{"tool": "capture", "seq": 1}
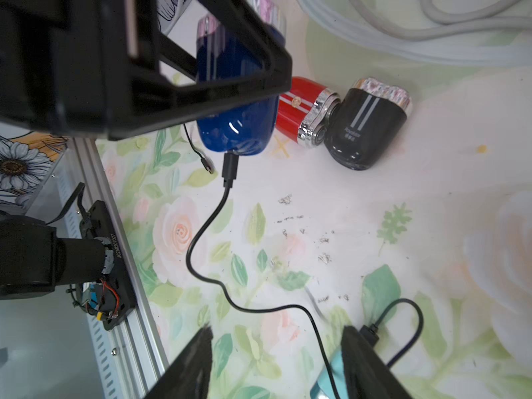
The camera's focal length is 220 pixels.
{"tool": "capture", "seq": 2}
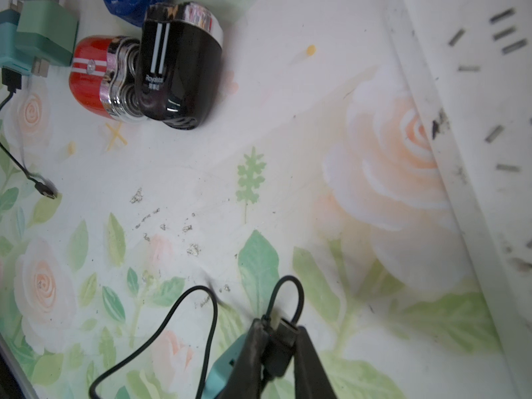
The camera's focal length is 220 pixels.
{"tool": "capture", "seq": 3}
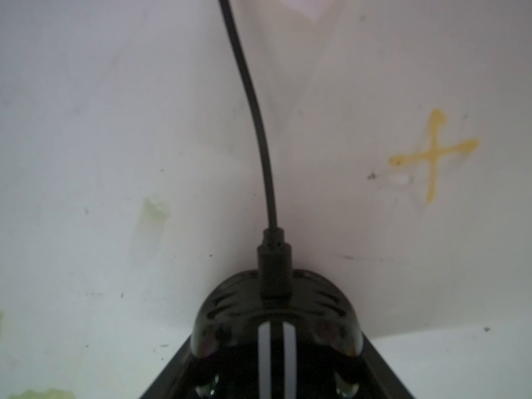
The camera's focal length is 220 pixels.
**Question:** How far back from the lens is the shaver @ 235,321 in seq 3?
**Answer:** Relative to the camera, the shaver @ 235,321 in seq 3 sits at a depth of 6.8 centimetres.

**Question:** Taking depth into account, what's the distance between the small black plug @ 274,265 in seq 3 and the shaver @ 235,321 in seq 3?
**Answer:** As the crow flies, the small black plug @ 274,265 in seq 3 to the shaver @ 235,321 in seq 3 is 2.0 centimetres.

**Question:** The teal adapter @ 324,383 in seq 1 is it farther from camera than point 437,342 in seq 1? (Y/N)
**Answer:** Y.

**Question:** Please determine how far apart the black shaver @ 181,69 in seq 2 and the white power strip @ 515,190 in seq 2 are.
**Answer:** The white power strip @ 515,190 in seq 2 lies at a distance from the black shaver @ 181,69 in seq 2 of about 18.1 centimetres.

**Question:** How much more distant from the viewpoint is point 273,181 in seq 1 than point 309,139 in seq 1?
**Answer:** The depth of point 273,181 in seq 1 exceeds that of point 309,139 in seq 1 by 3.7 centimetres.

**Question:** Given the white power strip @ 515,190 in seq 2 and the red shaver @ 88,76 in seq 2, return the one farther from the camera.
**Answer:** Between the white power strip @ 515,190 in seq 2 and the red shaver @ 88,76 in seq 2, the greater distance from the camera belongs to the red shaver.

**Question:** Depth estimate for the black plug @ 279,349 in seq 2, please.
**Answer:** Relative to the camera, the black plug @ 279,349 in seq 2 sits at a depth of 8.8 centimetres.

